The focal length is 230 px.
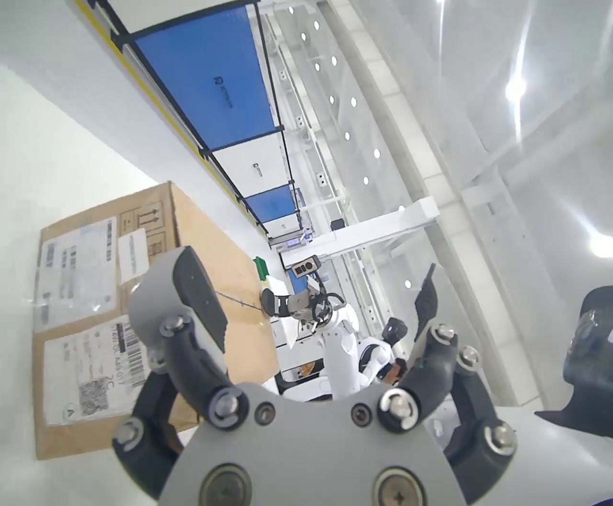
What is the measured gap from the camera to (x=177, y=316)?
0.252 ft

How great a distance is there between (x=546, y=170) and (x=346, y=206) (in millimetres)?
4552

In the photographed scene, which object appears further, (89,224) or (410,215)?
(410,215)

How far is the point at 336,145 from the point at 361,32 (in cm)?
264.9

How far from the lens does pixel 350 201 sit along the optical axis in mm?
6930

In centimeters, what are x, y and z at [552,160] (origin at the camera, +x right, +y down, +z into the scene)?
(339.9, -131.4, 294.8)

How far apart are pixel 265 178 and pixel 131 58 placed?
2256 mm

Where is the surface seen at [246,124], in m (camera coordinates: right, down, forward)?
(-0.817, -1.582, 2.763)

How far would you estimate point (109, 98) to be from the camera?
4.643 feet

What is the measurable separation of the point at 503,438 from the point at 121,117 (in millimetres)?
2246

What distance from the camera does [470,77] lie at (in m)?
3.504

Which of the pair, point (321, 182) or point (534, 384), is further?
point (321, 182)

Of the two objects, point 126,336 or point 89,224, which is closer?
point 126,336

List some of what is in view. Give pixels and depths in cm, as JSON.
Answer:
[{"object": "box", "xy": [91, 306], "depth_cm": 20.1}]

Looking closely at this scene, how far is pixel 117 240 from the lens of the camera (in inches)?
8.84

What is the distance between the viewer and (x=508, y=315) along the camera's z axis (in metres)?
4.436

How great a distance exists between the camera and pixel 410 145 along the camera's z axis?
4.813 meters

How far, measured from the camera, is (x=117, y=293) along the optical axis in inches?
8.06
